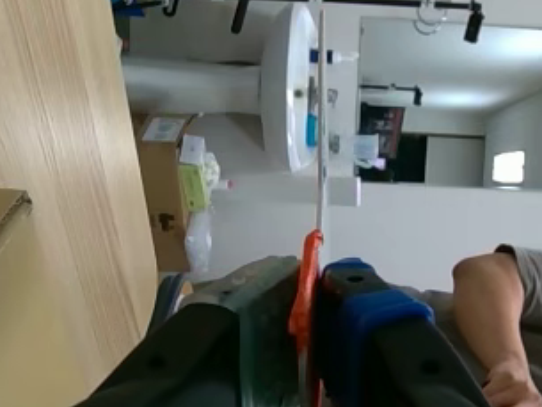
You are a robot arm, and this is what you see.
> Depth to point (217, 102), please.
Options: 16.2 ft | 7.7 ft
7.7 ft
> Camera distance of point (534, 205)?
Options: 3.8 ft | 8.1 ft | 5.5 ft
8.1 ft
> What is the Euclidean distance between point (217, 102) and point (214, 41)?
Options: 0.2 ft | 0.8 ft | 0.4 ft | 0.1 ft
0.8 ft
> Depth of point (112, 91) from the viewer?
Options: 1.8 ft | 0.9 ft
1.8 ft
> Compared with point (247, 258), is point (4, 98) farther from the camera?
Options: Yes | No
No
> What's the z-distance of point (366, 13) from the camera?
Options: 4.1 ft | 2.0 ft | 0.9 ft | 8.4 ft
8.4 ft
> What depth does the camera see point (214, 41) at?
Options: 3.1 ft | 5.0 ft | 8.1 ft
8.1 ft
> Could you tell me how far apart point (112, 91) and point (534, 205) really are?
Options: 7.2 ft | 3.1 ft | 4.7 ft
7.2 ft
